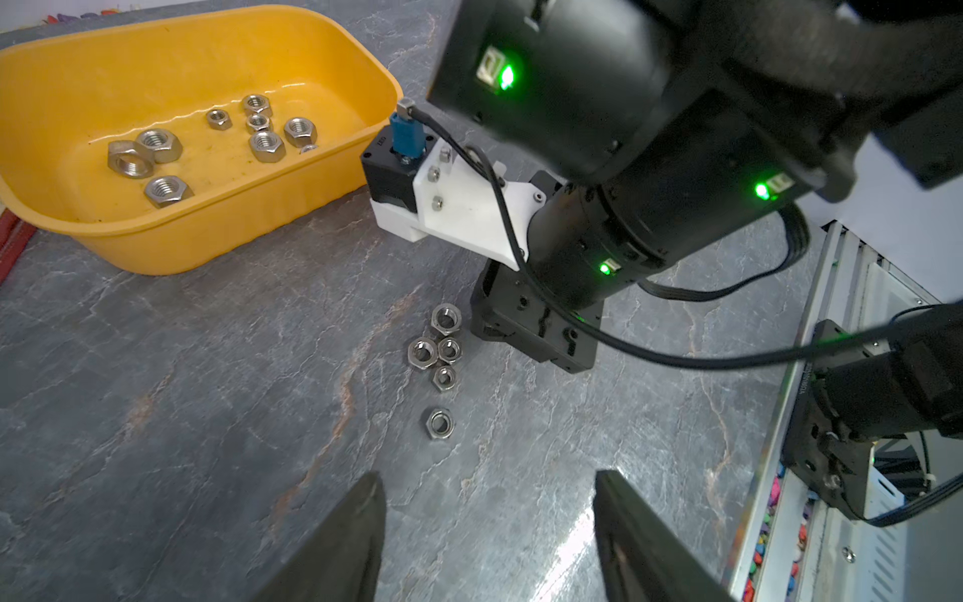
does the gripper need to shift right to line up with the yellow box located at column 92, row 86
no

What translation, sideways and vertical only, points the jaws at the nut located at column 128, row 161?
left: 267 millimetres / up: 58 millimetres

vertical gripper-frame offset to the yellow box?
up: 105 millimetres

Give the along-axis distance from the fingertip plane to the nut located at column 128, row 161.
206 millimetres

